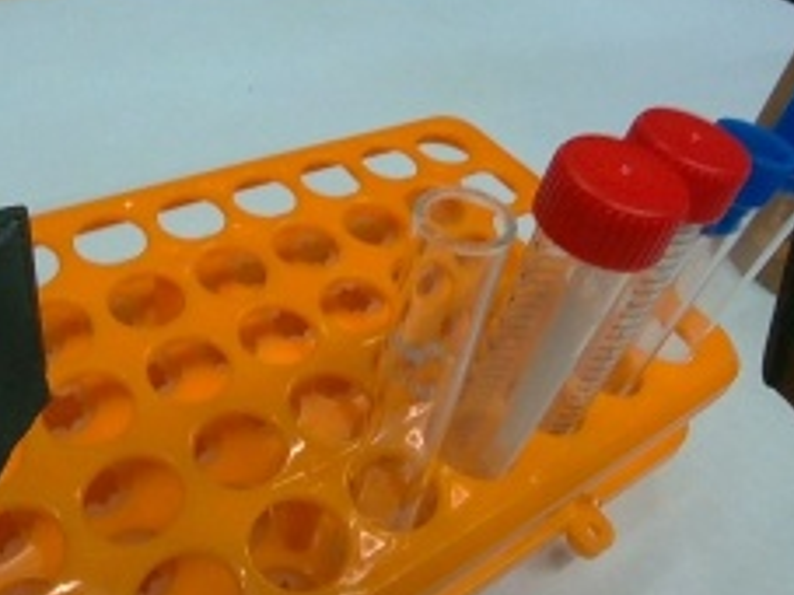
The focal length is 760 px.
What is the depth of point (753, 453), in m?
0.235
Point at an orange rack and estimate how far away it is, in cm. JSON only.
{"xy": [166, 516], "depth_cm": 14.3}
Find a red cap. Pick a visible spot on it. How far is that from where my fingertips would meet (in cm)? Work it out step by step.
Where the fingertips would meet: pixel (397, 261), depth: about 11.4 cm
Red cap: pixel (613, 194), depth: about 10.7 cm
Forward = object depth - fingertip depth = 10.7 - 11.4 = -0.7 cm
Right of the fingertips: about 3.0 cm
Down from the fingertips: about -1.0 cm
Total distance = sqrt(forward^2 + right^2 + down^2) = sqrt((-0.7)^2 + 3.0^2 + (-1.0)^2) = 3.2 cm
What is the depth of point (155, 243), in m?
0.193
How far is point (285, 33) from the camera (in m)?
0.391
